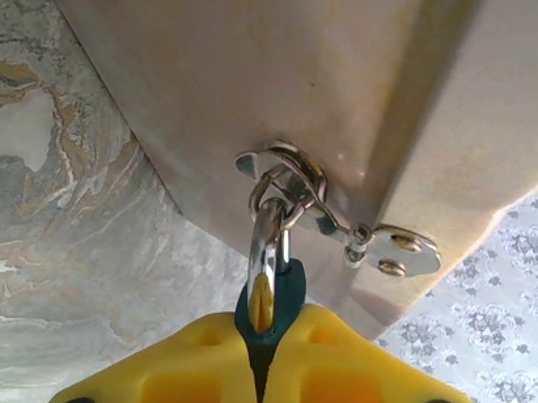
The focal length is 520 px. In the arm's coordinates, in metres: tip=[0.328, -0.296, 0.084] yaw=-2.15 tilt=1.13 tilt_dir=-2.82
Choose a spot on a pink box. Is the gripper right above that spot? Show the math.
Pink box: pixel (323, 8)
Going straight down, the gripper lands at: (4, 182)
Offset right in the picture ≈ 0.030 m
Offset up in the picture ≈ 0.053 m
Picture right, in the arm's axes = (cos(yaw), sin(yaw)) = (cos(-2.15), sin(-2.15)) = (-0.547, -0.837)
Picture up, in the arm's axes = (-sin(yaw), cos(yaw)) = (0.837, -0.547)
Move = offset right × picture right + offset up × picture up = 0.030 × (-0.547, -0.837) + 0.053 × (0.837, -0.547) = (0.028, -0.054) m
Goal = tip + move = (0.328, -0.296) + (0.028, -0.054) = (0.356, -0.350) m
Length of the move = √(0.028² + (-0.054)²) = 0.061 m
Lined up (within 0.02 m)? 0.061 ≥ 0.02, so no
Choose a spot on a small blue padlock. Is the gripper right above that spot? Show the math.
Small blue padlock: pixel (271, 298)
Going straight down, the gripper lands at: (4, 182)
Offset right in the picture ≈ 0.006 m
Offset up in the picture ≈ 0.012 m, after correcting for the viewing angle (in raw pixels, the point is below the landing spot)
Picture right, in the arm's axes = (cos(yaw), sin(yaw)) = (cos(-2.15), sin(-2.15)) = (-0.547, -0.837)
Picture up, in the arm's axes = (-sin(yaw), cos(yaw)) = (0.837, -0.547)
Move = offset right × picture right + offset up × picture up = 0.006 × (-0.547, -0.837) + 0.012 × (0.837, -0.547) = (0.007, -0.012) m
Goal = tip + move = (0.328, -0.296) + (0.007, -0.012) = (0.335, -0.308) m
Length of the move = √(0.007² + (-0.012)²) = 0.014 m
Lined up (within 0.02 m)? 0.014 < 0.02, so yes
